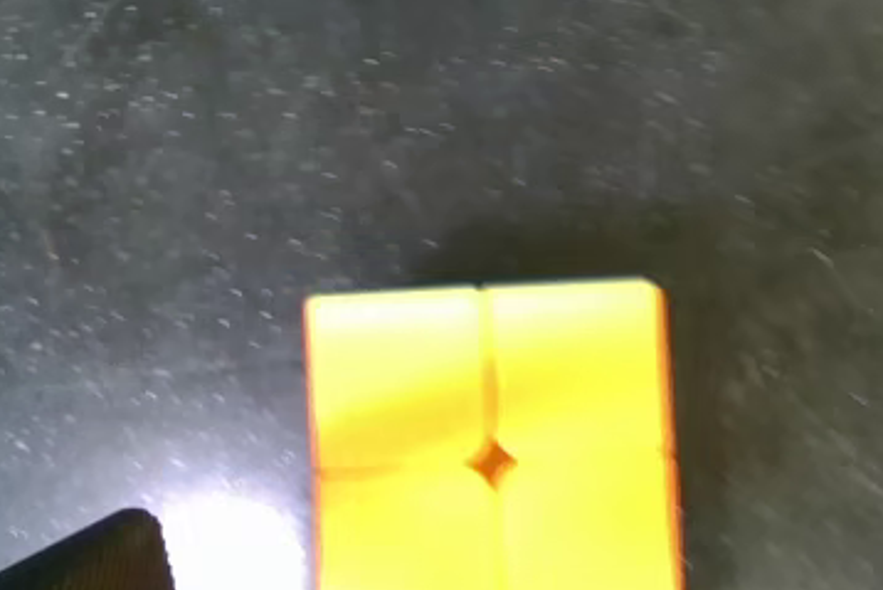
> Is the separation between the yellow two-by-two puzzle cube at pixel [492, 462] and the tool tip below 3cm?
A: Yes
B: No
A
